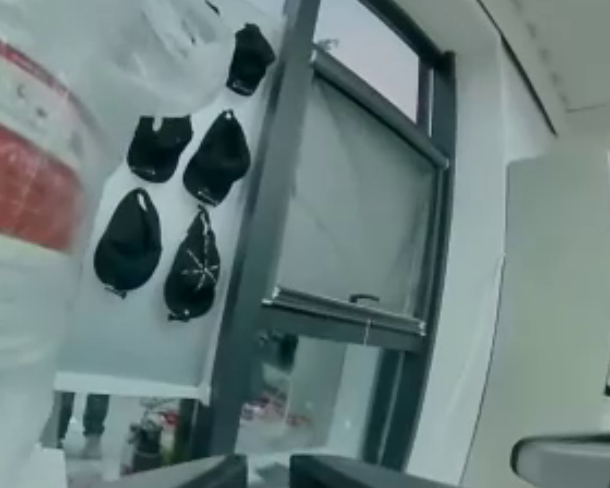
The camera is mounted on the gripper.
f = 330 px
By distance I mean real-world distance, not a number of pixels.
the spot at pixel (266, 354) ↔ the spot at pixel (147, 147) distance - 68 centimetres.
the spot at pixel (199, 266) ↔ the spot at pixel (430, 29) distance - 169 centimetres.
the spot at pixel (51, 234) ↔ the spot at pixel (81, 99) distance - 9 centimetres.
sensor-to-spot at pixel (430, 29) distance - 158 centimetres.
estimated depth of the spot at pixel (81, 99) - 18 centimetres.
